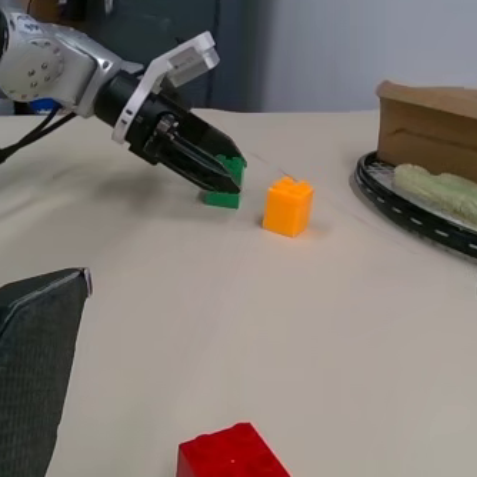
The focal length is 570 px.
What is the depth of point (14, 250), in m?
0.397
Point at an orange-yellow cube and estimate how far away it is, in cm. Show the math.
Pixel: (289, 207)
Opposite edges: (283, 235), (293, 180)
Size in pixels = √((293 - 283)² + (235 - 180)²) = 56 px
Physical size ≈ 4.8 cm
Depth = focal length · physical size / size in pixels = 570 · 4.8 / 56 = 48.9 cm
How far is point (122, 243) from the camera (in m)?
0.424
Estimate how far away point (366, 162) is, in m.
0.669
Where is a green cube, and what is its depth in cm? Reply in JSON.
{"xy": [234, 164], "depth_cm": 50.5}
